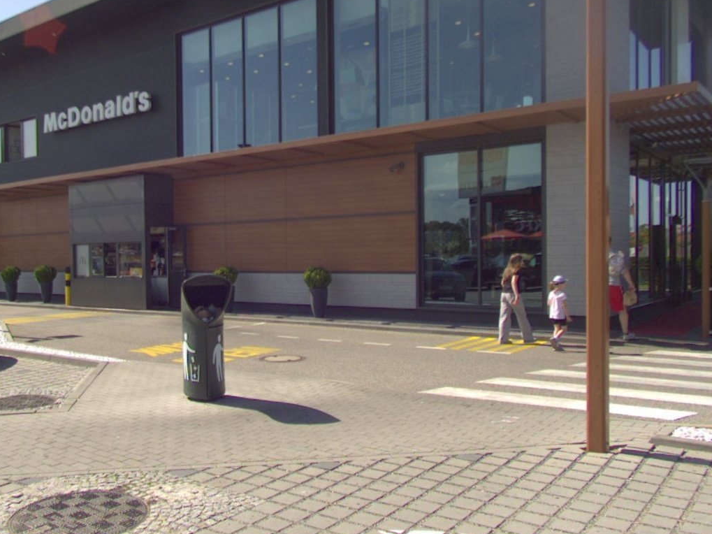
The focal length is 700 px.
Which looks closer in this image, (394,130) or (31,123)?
(394,130)

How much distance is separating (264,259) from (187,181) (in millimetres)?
3553

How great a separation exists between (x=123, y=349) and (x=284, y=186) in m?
6.94

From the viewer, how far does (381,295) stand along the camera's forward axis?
16394 mm

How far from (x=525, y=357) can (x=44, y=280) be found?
17.0m

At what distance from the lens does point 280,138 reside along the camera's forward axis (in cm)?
1803

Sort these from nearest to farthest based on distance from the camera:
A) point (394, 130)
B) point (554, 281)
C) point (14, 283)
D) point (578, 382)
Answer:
1. point (578, 382)
2. point (554, 281)
3. point (394, 130)
4. point (14, 283)

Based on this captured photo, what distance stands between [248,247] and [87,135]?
7831 millimetres

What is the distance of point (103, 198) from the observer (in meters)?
20.0

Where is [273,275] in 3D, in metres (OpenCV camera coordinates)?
(-2.15, 0.20, 17.99)

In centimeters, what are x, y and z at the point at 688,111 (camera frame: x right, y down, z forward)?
(575, -266, 1354)

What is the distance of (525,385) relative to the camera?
8692 millimetres

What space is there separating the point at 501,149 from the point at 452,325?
12.4 ft

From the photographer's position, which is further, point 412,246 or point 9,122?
point 9,122

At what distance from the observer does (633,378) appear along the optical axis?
919 centimetres

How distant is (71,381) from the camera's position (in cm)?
874

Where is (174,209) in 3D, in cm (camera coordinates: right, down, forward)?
(-529, -164, 1982)

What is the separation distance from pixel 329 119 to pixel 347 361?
25.8 feet

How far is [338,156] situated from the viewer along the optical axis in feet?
55.4

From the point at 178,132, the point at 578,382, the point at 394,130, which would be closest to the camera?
the point at 578,382

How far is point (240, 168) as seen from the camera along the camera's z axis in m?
18.5

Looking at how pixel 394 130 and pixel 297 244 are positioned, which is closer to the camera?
pixel 394 130

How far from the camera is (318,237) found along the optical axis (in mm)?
17221
